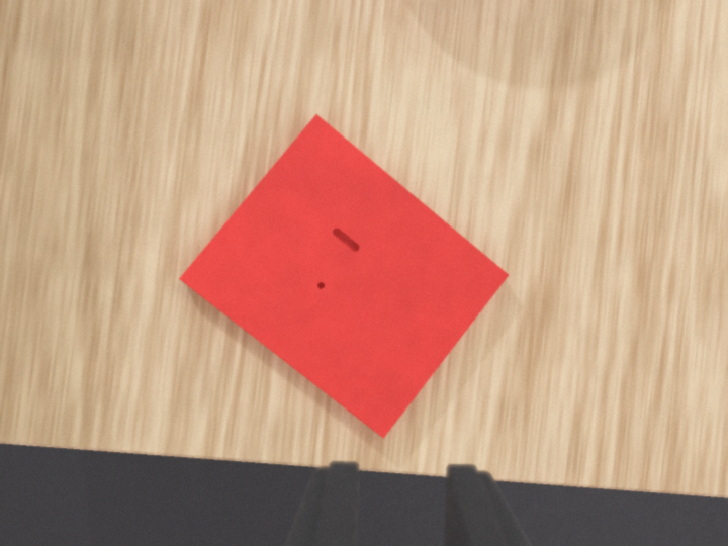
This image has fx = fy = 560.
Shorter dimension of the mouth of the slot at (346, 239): 0.5cm
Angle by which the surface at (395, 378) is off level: 0 degrees
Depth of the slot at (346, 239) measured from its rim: 0.4cm
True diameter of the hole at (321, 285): 0.4cm
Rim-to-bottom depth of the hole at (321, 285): 0.3cm
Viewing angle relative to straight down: 7 degrees
